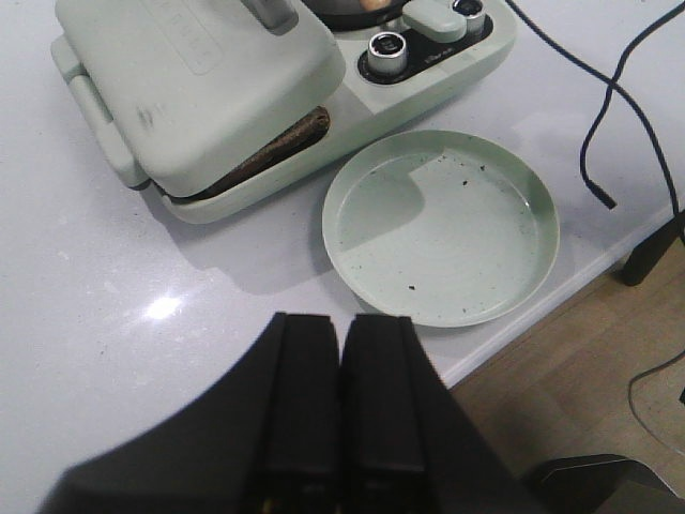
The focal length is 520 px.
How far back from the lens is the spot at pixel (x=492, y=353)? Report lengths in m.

Close to 0.383 m.

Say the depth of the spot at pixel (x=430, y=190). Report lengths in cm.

Looks like 44.9 cm.

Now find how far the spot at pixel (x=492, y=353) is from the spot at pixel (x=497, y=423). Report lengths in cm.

That's roughly 79.5 cm.

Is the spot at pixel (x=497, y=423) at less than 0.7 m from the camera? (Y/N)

N

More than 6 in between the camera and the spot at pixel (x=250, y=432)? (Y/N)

N

